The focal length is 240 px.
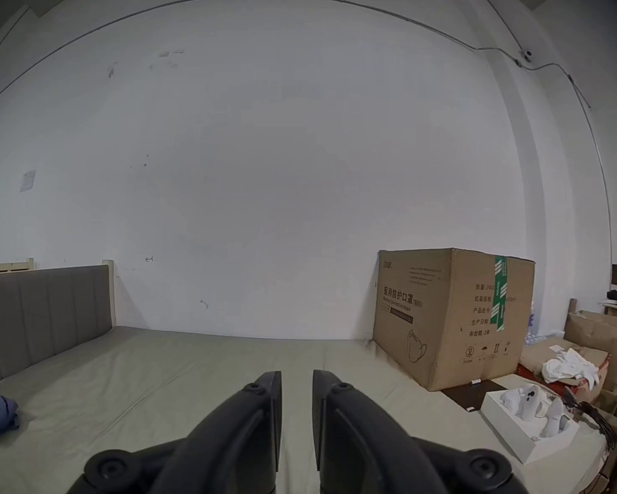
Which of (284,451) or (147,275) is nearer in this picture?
(284,451)

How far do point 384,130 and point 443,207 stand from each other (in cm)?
59.1

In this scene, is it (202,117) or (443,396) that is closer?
(443,396)

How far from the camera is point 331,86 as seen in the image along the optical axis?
129.9cm

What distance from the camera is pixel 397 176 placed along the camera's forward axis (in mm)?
1319

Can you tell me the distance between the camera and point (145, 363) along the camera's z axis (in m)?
0.690

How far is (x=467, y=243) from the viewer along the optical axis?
53.81 inches

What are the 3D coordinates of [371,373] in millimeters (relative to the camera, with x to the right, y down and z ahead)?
(249, 477, 808)

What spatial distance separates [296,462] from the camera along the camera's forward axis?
1.157 feet

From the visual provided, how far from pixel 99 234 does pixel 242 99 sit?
3.861 ft

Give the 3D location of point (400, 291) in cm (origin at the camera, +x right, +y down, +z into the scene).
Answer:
(41.4, 19.4, 101.4)

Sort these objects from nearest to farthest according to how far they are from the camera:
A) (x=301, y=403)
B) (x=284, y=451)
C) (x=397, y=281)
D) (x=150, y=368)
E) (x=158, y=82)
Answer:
(x=284, y=451), (x=301, y=403), (x=150, y=368), (x=397, y=281), (x=158, y=82)

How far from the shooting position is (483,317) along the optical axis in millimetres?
688

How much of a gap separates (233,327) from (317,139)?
3.699ft

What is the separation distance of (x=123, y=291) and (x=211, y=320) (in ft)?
1.862

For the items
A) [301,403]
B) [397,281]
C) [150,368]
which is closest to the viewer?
[301,403]

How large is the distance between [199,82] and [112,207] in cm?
93.7

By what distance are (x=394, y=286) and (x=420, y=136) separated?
3.260ft

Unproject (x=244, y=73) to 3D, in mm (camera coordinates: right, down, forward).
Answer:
(-380, -1110, 1235)

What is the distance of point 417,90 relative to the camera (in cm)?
138.1

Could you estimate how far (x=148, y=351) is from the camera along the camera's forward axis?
801mm

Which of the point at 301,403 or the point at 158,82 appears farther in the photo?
the point at 158,82

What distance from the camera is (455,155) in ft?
4.546
